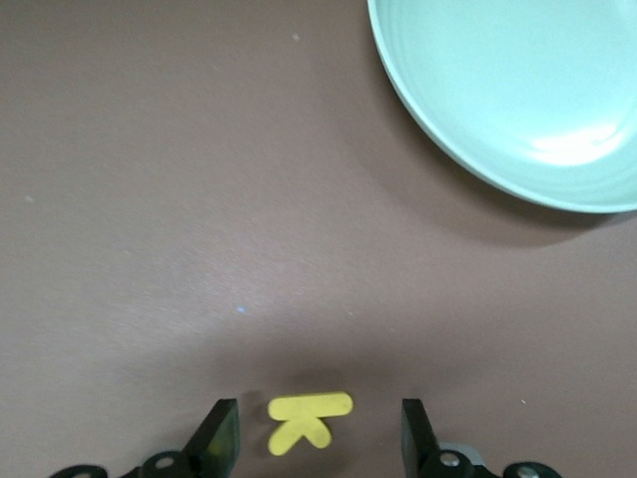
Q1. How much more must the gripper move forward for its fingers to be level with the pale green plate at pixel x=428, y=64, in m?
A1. 0.055

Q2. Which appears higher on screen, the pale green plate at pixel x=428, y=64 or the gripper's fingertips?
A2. the pale green plate at pixel x=428, y=64

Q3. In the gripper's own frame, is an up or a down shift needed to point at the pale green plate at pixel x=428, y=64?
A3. up

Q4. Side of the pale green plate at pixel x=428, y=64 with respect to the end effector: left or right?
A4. right

